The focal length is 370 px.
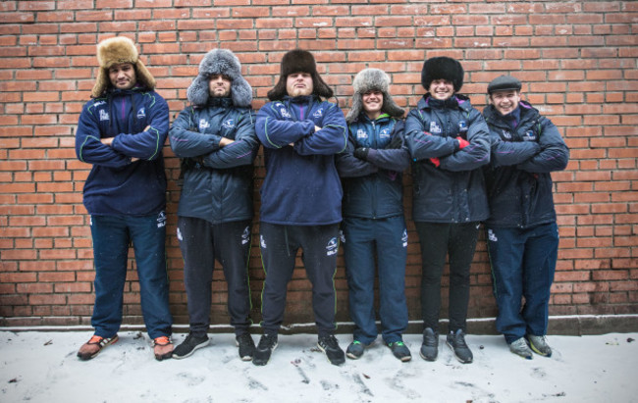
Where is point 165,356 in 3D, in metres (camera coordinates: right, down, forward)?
(-1.25, 1.26, 3.02)

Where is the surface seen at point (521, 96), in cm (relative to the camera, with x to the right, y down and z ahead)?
(190, -98, 347)

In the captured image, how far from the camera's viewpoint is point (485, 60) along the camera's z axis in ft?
11.4

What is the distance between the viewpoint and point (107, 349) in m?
3.17

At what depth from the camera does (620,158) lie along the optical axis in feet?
11.5

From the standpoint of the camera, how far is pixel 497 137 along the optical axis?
121 inches

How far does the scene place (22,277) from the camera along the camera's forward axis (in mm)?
3533

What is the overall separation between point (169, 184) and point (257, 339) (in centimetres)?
166

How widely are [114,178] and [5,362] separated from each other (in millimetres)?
1708

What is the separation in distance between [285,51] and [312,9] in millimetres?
463

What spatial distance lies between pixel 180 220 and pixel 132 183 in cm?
48

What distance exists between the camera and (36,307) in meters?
3.55

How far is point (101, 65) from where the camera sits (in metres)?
3.10

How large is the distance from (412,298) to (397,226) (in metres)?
0.87

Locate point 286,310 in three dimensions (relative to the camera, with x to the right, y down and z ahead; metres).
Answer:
(-0.31, 1.03, 3.52)

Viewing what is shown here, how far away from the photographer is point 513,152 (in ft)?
9.72

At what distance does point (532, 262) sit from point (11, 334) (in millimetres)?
4745

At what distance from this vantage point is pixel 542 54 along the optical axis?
3482 millimetres
